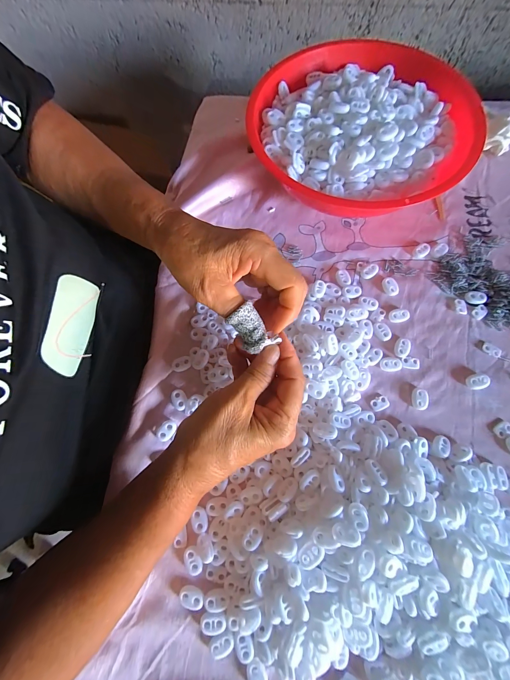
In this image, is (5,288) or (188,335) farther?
(188,335)

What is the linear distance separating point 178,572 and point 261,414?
0.179 meters

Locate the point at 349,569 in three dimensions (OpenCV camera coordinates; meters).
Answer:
(0.078, 0.189, 0.222)

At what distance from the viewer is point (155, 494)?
0.194 metres

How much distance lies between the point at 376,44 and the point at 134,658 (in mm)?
687

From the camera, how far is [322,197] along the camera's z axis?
0.898ft

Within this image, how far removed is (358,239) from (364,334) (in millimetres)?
126

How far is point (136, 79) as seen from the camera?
22.95 inches

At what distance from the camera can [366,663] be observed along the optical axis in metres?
0.219

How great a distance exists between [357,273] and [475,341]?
0.485 feet

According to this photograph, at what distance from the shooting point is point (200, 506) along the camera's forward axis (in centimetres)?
25.9

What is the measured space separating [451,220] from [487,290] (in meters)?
0.100

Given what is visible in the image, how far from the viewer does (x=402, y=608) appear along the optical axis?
22.0cm

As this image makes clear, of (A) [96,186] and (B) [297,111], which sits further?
(B) [297,111]

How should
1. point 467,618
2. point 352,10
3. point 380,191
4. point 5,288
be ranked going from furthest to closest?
point 352,10 → point 380,191 → point 467,618 → point 5,288

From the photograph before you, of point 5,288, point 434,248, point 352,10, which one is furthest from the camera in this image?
point 352,10

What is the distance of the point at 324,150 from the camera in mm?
294

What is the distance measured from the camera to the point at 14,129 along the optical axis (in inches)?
8.90

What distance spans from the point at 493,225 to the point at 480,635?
1.346ft

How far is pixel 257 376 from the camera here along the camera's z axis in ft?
0.696

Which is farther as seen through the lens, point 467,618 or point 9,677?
point 467,618

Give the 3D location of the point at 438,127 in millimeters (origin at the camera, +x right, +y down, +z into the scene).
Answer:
(207, -240, 303)

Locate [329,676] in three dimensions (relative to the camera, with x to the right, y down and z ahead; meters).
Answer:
(0.061, 0.277, 0.221)
